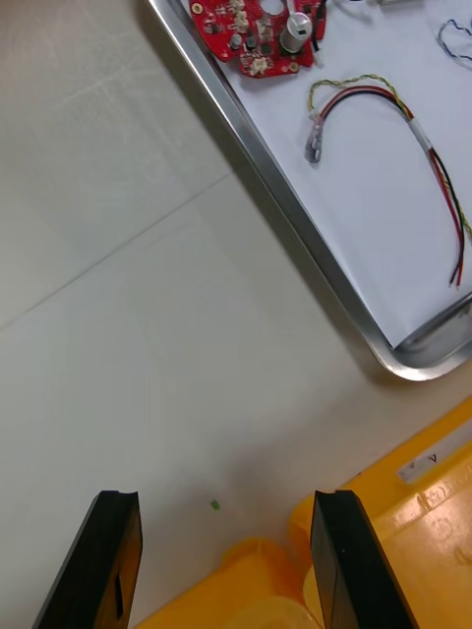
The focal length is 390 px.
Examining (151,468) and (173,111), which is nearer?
(173,111)

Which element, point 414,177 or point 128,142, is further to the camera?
point 414,177

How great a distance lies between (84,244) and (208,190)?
90mm

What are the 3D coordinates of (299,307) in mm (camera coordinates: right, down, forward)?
(50, -5, 274)

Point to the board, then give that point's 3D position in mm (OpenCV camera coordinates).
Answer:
(258, 34), at (19, -178, 244)

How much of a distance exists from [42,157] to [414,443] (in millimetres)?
326

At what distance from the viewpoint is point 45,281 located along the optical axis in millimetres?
256

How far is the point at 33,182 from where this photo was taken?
24.8 centimetres

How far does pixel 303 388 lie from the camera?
0.918 feet

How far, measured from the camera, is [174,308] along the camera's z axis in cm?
26.5

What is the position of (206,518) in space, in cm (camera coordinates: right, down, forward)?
(-1.6, 15.0, 28.3)

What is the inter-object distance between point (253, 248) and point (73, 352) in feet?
0.464

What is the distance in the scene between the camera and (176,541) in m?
0.283

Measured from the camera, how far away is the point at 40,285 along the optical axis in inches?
10.06

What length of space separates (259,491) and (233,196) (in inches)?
8.40

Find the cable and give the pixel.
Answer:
[420, 134]

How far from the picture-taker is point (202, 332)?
269 mm

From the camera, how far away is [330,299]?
0.276 metres

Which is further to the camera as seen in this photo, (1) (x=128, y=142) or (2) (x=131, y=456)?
(2) (x=131, y=456)
